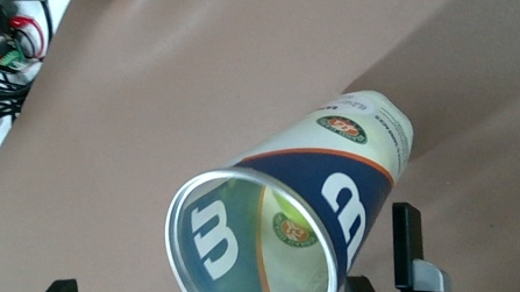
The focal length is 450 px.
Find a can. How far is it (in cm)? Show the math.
Position in the image: (266, 230)
Opposite edges: (214, 170), (361, 244)
Size in the image = √((361 − 214)² + (244 − 170)²) = 165 px
True size ≈ 6.8 cm
Distance from the camera = focal length × true size / size in the image = 450 × 6.8 / 165 = 18.5 cm
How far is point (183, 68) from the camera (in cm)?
42.4
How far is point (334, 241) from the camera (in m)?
0.17
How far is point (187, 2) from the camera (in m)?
0.40
